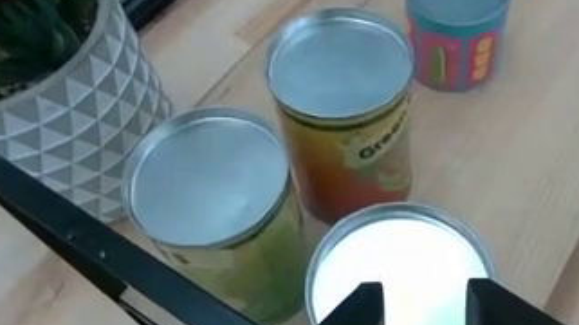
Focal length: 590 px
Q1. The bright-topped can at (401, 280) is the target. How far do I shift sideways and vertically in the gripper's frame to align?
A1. 0.1 cm right, 4.5 cm down

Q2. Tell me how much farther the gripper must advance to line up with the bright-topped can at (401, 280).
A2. 9.7 cm

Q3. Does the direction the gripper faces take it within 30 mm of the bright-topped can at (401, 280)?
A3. nope

